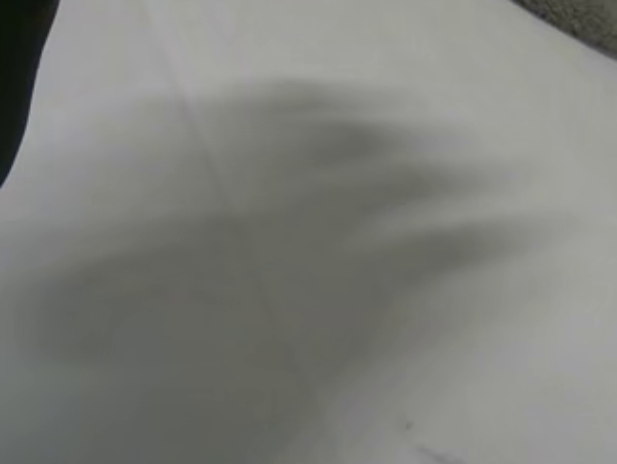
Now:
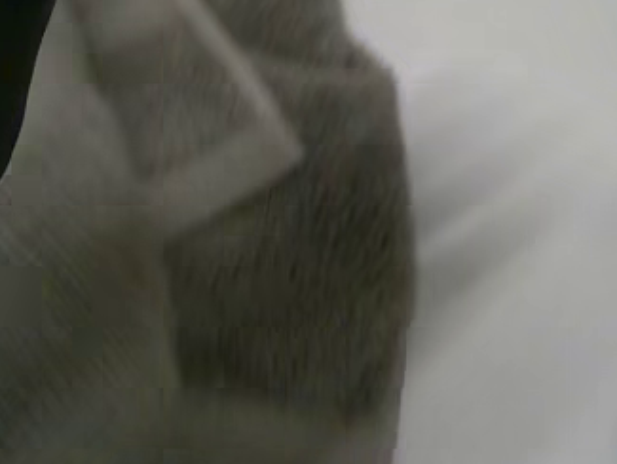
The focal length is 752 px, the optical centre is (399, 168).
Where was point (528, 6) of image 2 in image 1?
out of view
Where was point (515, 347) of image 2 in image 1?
out of view
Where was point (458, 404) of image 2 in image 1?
out of view
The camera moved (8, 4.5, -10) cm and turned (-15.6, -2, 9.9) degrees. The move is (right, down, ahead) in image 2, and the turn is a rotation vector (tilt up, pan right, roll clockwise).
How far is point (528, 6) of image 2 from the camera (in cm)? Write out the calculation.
Same point in image 1: out of view, so can't triangulate
Depth ≈ 40.6 cm
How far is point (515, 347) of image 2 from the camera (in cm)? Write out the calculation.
Same point in image 1: out of view, so can't triangulate
Depth ≈ 28.8 cm
